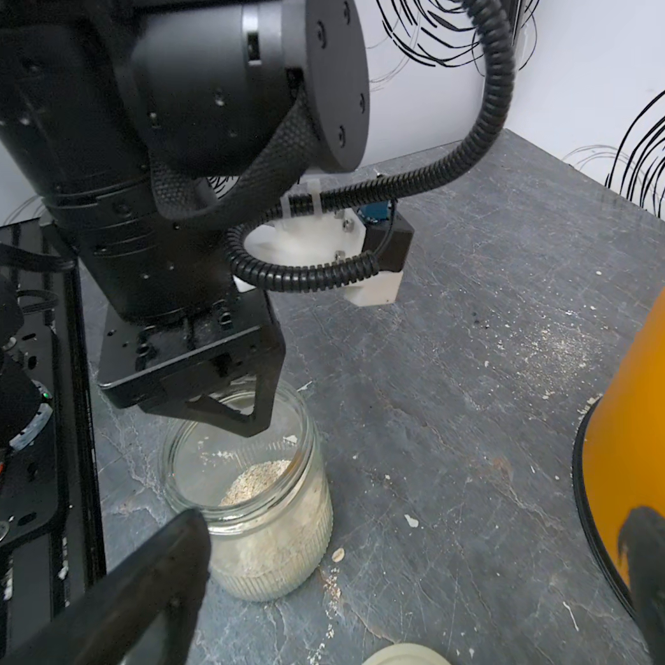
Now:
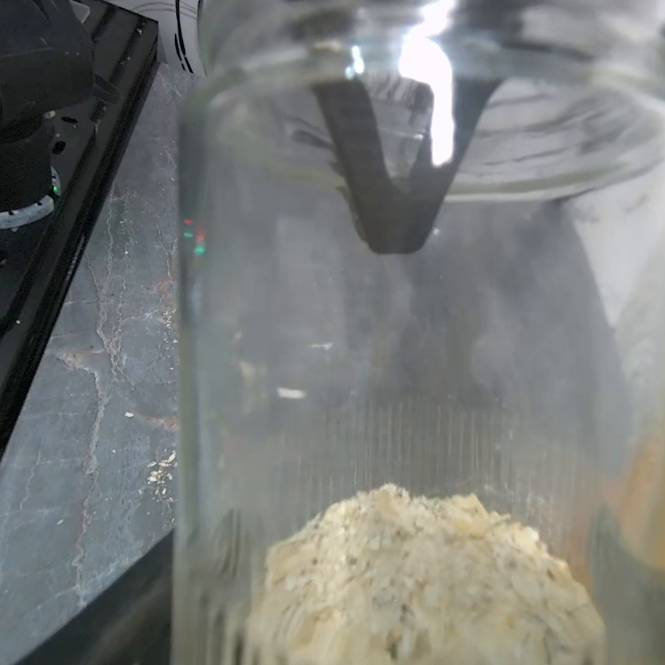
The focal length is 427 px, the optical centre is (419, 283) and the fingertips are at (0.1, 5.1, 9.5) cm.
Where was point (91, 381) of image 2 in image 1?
[146, 515]
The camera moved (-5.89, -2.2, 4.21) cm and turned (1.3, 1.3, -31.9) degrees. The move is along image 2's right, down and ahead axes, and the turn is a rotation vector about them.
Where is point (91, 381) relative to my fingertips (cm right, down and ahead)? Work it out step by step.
In image 1: (146, 515)
Lens distortion: small, but non-square pixels can throw off triangulation
Estimated depth: about 25.8 cm
Right of the camera: about -19.8 cm
Down from the camera: about 5.5 cm
Offset = (right, down, depth) - fingertips = (-19.8, 5.5, 25.8) - (0.1, 5.1, 9.5) = (-19.9, 0.4, 16.3) cm
Would the fingertips close on that exact spot? no
